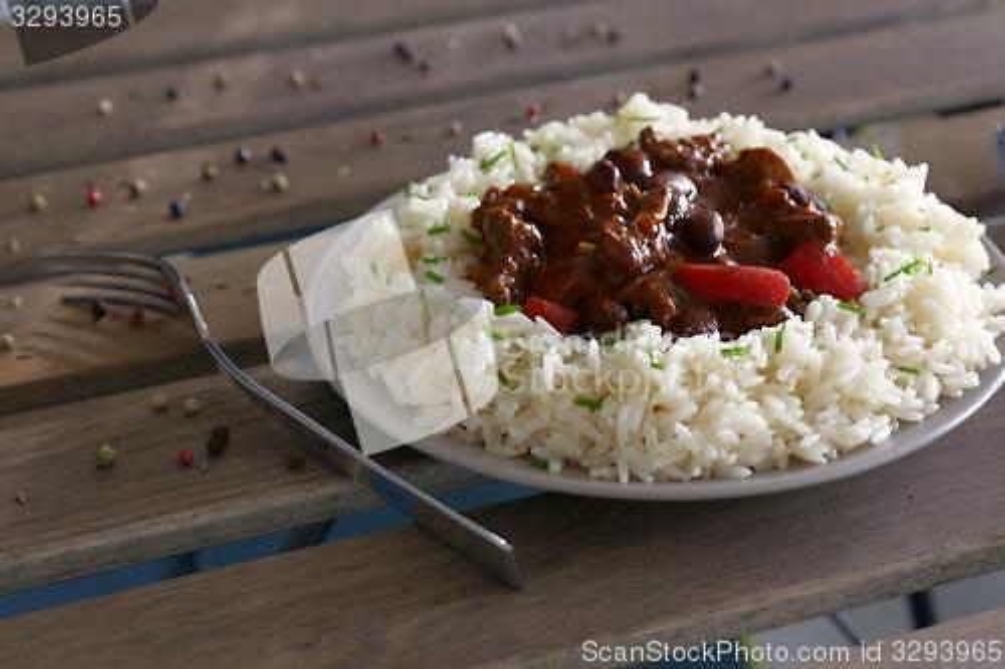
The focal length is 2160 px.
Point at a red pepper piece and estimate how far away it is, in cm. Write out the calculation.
Pixel: (736, 284)
Edge pixels: (676, 276), (788, 290)
Apparent span = sqrt((788 - 676)^2 + (290 - 276)^2) = 113 px
Real span: about 3.5 cm
Distance from the camera = focal length * real span / apparent span = 2160 * 3.5 / 113 = 66.9 cm
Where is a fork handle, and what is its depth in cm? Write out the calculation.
Pixel: (384, 483)
Edge pixels: (204, 342), (521, 579)
Apparent span = sqrt((521 - 204)^2 + (579 - 342)^2) = 396 px
Real span: about 11.8 cm
Distance from the camera = focal length * real span / apparent span = 2160 * 11.8 / 396 = 64.4 cm
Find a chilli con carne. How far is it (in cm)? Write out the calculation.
Pixel: (664, 242)
Edge pixels: (483, 246), (837, 242)
Apparent span = sqrt((837 - 483)^2 + (246 - 242)^2) = 354 px
Real span: about 11.2 cm
Distance from the camera = focal length * real span / apparent span = 2160 * 11.2 / 354 = 68.3 cm
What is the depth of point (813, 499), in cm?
65.8
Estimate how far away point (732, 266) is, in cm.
67.3
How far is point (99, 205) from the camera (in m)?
0.854
